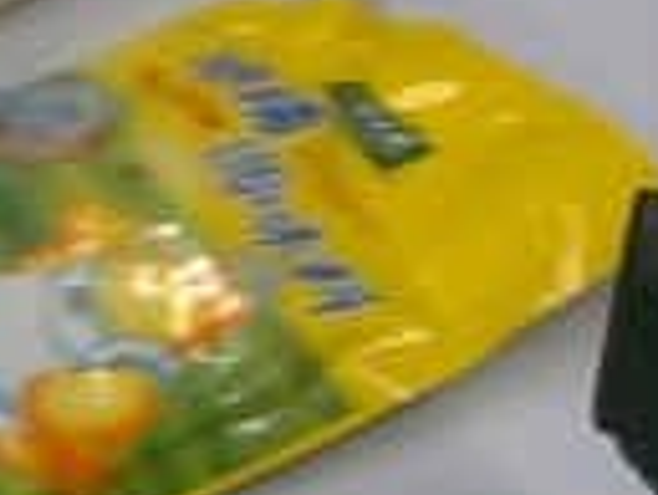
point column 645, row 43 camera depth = 14.5 inches.
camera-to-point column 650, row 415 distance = 3.9 inches.
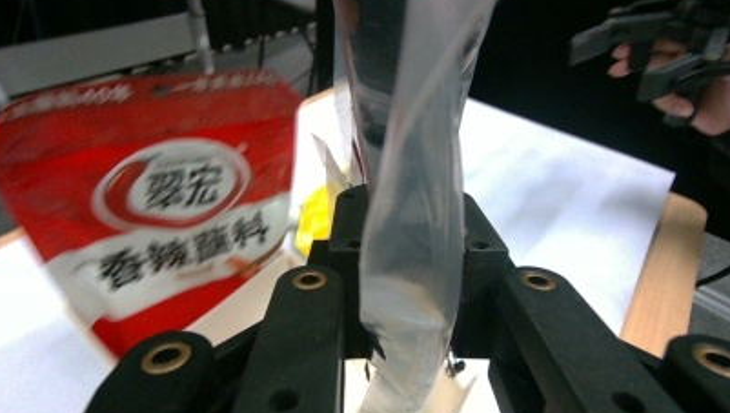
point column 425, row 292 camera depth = 2.8 inches.
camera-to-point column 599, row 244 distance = 17.1 inches.
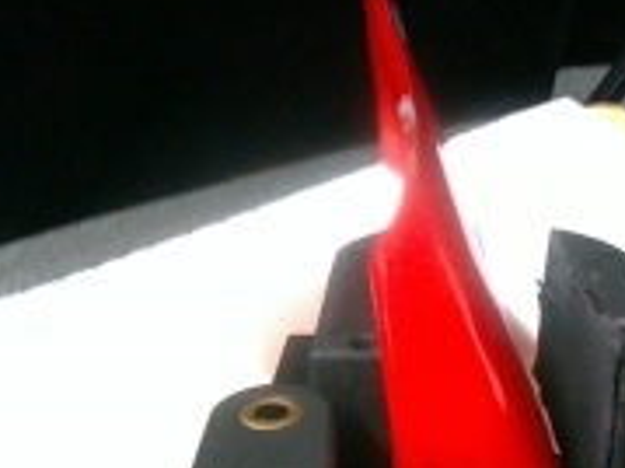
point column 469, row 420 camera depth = 3.0 inches.
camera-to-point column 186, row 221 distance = 58.9 inches.
